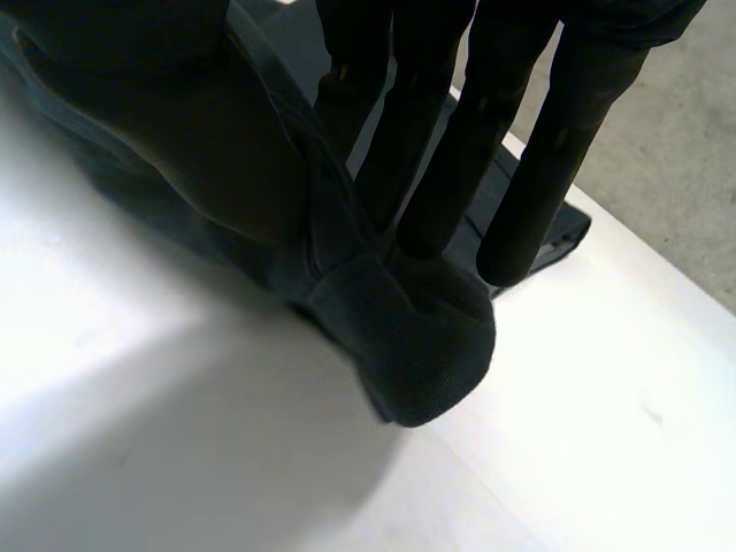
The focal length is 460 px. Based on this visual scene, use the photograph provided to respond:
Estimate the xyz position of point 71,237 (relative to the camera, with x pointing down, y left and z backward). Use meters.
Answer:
(-0.014, 0.117, -0.180)

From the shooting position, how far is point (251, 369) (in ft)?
0.580

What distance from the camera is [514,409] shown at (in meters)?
0.235

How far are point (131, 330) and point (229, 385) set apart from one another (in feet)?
0.134

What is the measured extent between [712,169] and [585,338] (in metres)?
0.386

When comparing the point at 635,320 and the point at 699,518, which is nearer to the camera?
the point at 699,518

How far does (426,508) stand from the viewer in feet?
0.564

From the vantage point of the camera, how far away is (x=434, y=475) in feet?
0.602

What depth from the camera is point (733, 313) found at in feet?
1.900

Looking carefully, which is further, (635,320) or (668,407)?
(635,320)

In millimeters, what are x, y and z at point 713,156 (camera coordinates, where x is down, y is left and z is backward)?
(-140, -423, -543)

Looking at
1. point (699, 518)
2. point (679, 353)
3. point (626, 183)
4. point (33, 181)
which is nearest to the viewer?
point (33, 181)

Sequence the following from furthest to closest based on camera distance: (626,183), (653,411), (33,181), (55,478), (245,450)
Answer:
(626,183) → (653,411) → (33,181) → (245,450) → (55,478)

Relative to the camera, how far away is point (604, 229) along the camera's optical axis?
1.809 ft

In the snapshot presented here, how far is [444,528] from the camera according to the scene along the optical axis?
0.558 ft

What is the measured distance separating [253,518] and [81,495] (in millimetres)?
49

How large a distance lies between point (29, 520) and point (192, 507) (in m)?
0.040

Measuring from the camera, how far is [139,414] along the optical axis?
14.5cm

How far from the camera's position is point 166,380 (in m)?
0.158

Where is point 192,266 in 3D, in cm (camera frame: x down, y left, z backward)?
(-0.3, 7.5, -19.8)

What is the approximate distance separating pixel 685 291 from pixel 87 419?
2.048ft

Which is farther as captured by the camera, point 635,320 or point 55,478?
point 635,320

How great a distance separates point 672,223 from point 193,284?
0.622m
